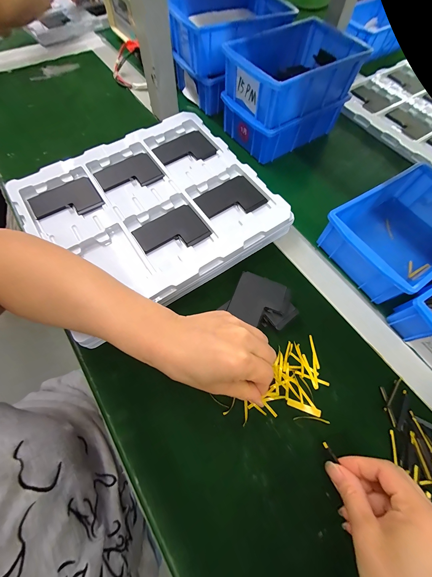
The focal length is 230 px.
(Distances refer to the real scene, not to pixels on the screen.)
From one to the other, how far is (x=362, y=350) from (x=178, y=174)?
0.353 m

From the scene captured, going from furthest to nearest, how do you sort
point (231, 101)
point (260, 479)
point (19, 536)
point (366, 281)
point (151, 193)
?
1. point (231, 101)
2. point (151, 193)
3. point (366, 281)
4. point (260, 479)
5. point (19, 536)

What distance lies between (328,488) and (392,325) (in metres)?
0.200

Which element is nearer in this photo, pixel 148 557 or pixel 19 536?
pixel 19 536

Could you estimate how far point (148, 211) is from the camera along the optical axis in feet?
1.076

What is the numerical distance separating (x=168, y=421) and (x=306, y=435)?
0.146 metres

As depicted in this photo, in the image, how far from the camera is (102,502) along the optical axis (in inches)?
9.66

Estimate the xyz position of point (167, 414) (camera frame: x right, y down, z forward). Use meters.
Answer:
(-0.052, 0.134, 0.249)

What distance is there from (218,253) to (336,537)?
305 millimetres

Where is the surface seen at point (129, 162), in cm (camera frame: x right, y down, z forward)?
(-13.7, -19.9, 37.0)

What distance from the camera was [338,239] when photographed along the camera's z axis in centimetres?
31.3

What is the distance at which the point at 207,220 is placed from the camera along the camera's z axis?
0.330 metres

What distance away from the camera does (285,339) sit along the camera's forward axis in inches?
11.29

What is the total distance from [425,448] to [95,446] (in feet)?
1.243

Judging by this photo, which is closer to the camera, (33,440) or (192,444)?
(33,440)

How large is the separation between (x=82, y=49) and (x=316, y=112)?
1.858 feet

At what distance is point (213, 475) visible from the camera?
23.0 centimetres

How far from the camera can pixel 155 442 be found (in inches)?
9.44

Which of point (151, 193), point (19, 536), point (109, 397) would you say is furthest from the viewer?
point (151, 193)

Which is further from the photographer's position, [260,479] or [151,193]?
[151,193]

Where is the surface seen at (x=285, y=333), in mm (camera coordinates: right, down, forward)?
(85, 55, 288)

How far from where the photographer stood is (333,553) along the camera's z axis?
8.17 inches

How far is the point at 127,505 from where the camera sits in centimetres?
26.7
